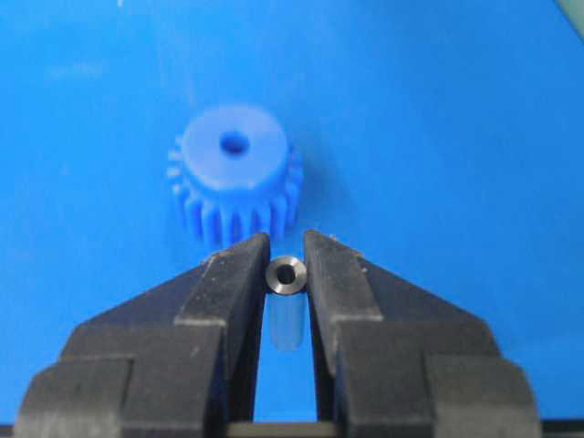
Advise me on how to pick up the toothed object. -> Grip it evenly on opposite sides of its toothed rim and lift it straight up.
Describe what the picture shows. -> Two dark gripper fingers are around a small upright peg with a pale tip, in front of a blue toothed gear with a central hole, on a blue surface.
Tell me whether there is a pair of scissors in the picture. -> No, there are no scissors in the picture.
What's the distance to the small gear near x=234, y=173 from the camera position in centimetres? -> 25.7 cm
